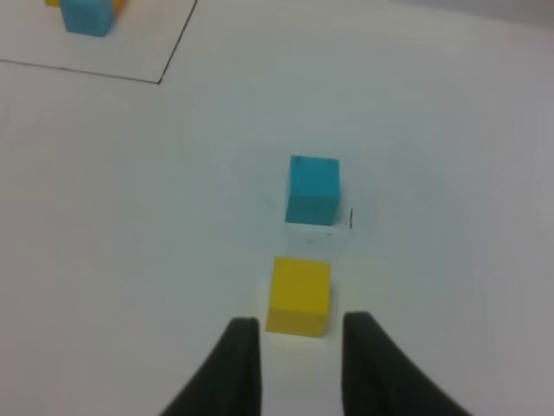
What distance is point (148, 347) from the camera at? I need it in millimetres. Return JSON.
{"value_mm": 359}

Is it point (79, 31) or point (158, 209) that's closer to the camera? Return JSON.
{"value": "point (158, 209)"}

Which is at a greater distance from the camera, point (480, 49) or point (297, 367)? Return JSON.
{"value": "point (480, 49)"}

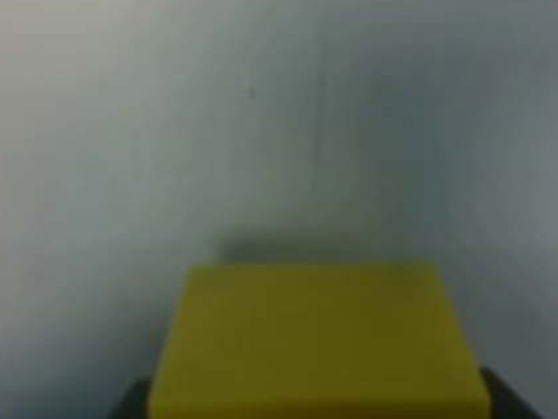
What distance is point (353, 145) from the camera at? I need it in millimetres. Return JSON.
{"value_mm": 146}

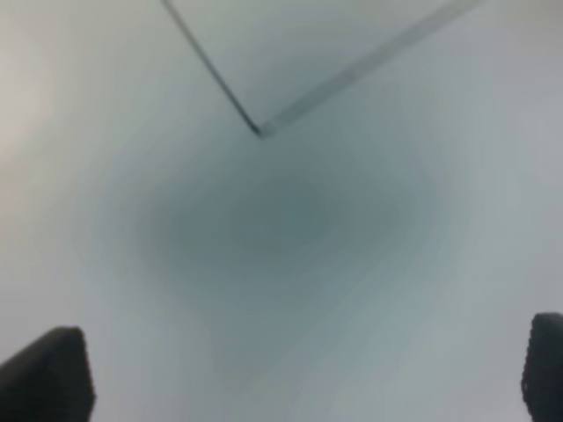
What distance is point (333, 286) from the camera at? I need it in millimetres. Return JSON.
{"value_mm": 323}

